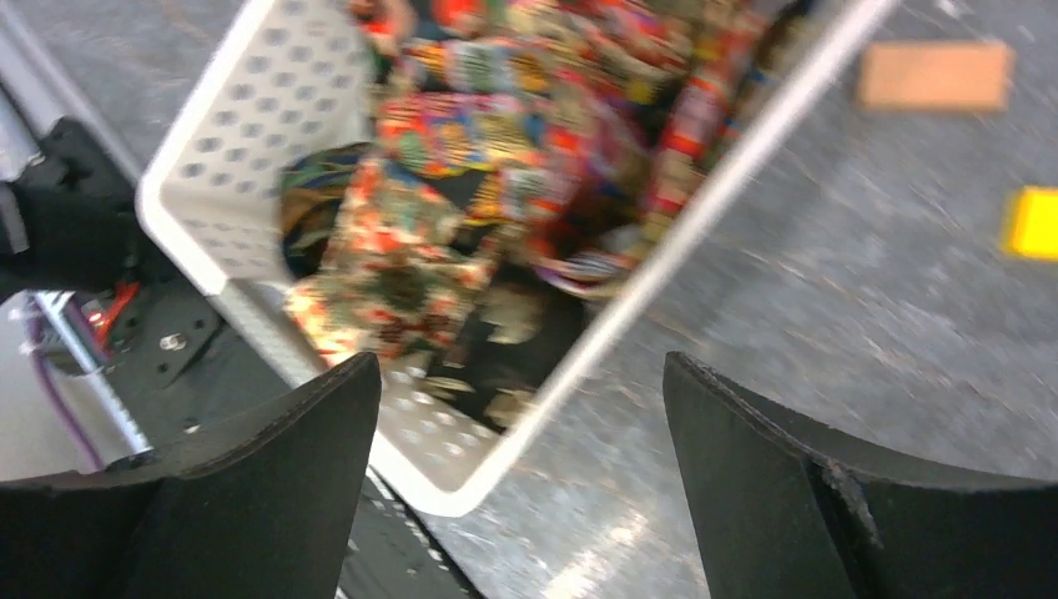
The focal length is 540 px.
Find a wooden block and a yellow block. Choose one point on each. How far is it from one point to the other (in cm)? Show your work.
Wooden block: at (920, 75), depth ≈ 22.0 cm
Yellow block: at (1029, 236), depth ≈ 21.0 cm
Difference in the image plane ≈ 7.6 cm
Depth difference = 22.0 − 21.0 = 1.0 cm
Straight-line distance = √(difference in the image plane² + depth difference²) = √(7.6² + 1.0²) = 7.7 cm
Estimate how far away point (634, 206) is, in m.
0.20
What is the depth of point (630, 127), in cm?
20.0
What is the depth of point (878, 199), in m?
0.23
